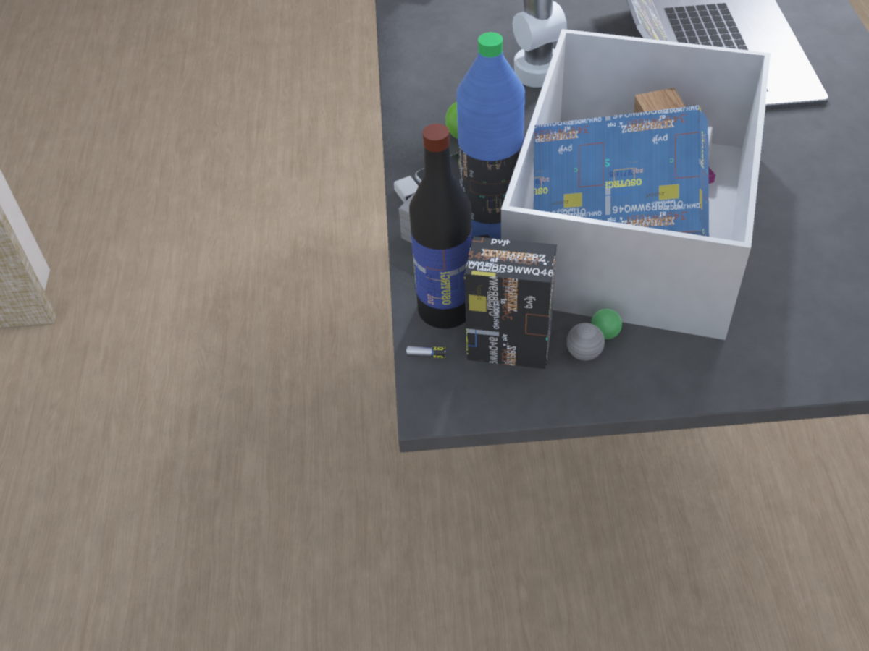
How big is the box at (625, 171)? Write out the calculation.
True size ≈ 22.3 cm
Endpoints: (534, 171), (707, 171)
Apparent size = 707 - 534 = 173 px
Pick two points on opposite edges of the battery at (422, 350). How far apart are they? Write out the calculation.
True size ≈ 5.1 cm
Endpoints: (406, 350), (445, 352)
Apparent size = √((445 - 406)² + (352 - 350)²) = 39 px
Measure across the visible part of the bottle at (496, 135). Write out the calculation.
True size ≈ 8.5 cm
Endpoints: (458, 135), (523, 135)
Apparent size = 523 - 458 = 65 px
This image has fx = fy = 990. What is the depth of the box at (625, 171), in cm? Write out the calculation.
Distance = focal length × true size / apparent size = 990 × 22.3 / 173 = 127.6 cm
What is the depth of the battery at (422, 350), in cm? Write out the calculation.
Distance = focal length × true size / apparent size = 990 × 5.1 / 39 = 129.5 cm
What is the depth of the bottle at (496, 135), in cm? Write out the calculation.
Distance = focal length × true size / apparent size = 990 × 8.5 / 65 = 129.5 cm
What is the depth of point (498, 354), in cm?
126.7
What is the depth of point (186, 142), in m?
2.90
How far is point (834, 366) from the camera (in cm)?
125.6
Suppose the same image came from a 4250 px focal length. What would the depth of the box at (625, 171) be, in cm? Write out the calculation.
Distance = focal length × true size / apparent size = 4250 × 22.3 / 173 = 547.8 cm
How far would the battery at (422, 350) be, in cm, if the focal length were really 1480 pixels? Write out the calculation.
Distance = focal length × true size / apparent size = 1480 × 5.1 / 39 = 193.5 cm
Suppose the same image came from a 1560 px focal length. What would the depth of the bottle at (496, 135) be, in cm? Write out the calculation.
Distance = focal length × true size / apparent size = 1560 × 8.5 / 65 = 204.0 cm
